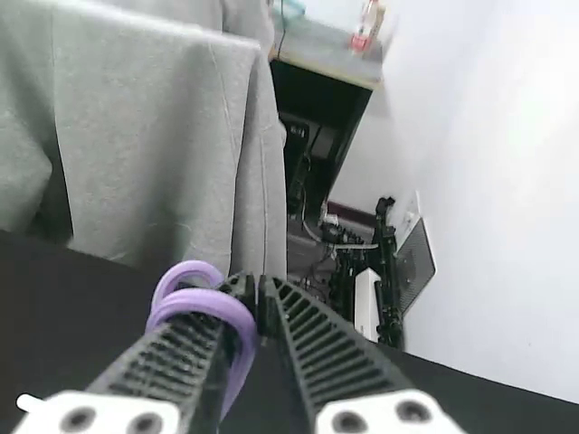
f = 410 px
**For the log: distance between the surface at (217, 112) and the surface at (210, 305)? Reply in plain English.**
Somewhere around 48.2 cm.

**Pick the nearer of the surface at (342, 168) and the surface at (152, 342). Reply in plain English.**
Pretty sure it's the surface at (152, 342).

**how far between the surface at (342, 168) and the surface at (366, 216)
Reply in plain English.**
23.6 cm

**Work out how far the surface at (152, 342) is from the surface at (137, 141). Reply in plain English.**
About 52.5 cm, straight-line.

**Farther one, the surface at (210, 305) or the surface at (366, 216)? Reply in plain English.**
I think the surface at (366, 216).

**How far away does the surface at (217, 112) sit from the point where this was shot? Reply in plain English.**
The depth is 55.6 cm.

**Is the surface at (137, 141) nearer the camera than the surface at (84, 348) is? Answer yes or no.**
No.

